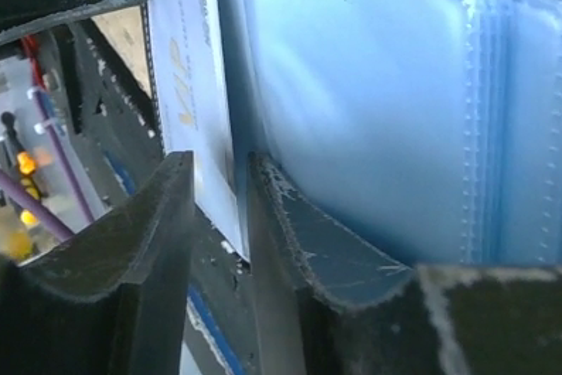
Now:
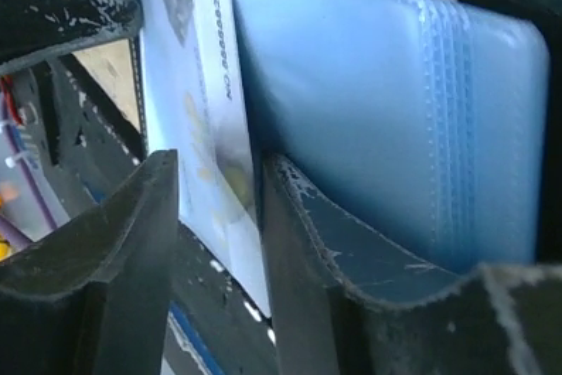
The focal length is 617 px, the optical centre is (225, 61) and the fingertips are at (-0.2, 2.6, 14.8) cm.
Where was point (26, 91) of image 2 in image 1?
[49, 58]
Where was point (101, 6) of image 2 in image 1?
out of view
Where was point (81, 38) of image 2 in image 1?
[85, 6]
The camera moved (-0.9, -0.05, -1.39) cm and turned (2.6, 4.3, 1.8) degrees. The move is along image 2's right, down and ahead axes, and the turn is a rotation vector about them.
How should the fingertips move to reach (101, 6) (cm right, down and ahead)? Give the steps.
Same point in image 1: out of view, so can't triangulate
Estimated depth ~ 17.8 cm
Right of the camera = (x - centre x) * depth / focal length = (101 - 225) * 17.8 / 617 = -3.6 cm
Down from the camera = (y - centre y) * depth / focal length = (6 - 61) * 17.8 / 617 = -1.6 cm
Offset = (right, down, depth) - fingertips = (-3.6, -1.6, 17.8) - (-0.2, 2.6, 14.8) = (-3.4, -4.2, 3.0) cm
Is that point where the fingertips would close? no
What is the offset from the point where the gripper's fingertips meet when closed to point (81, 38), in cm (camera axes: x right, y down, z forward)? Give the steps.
Same point in image 1: (85, 6)
Lens distortion: small
Corrected for the turn = (85, 6) rotated by (-2.6, -4.3, -1.8) degrees = (35, 39)
Shift in x = 35 - 81 = -46 px
Pixels from centre = 35 - 225 = -190 px
Depth = (focal length * move right - pixels from centre * move ahead) / shift = (617 * (-0.9) - (-190) * (-1.39)) / (-46) = (-555.3 - 264.1) / (-46) = -819.4 / (-46) = 17.8 cm
Right of the camera = (x - centre x) * depth / focal length = (81 - 225) * 17.8 / 617 = -4.2 cm
Down from the camera = (y - centre y) * depth / focal length = (38 - 61) * 17.8 / 617 = -0.7 cm
Offset = (right, down, depth) - fingertips = (-4.2, -0.7, 17.8) - (-0.2, 2.6, 14.8) = (-4.0, -3.3, 3.0) cm
Is that point where the fingertips would close? no
